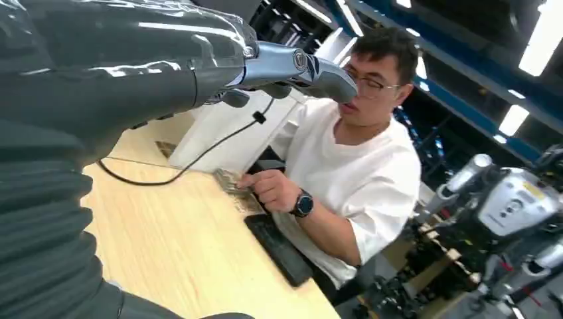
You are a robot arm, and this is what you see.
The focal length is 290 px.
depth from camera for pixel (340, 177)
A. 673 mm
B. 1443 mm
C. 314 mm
A

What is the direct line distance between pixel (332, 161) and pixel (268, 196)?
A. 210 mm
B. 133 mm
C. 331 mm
A

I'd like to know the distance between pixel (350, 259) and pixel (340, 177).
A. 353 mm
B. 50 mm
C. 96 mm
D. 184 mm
D

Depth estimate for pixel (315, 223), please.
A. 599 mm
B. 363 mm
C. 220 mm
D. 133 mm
A

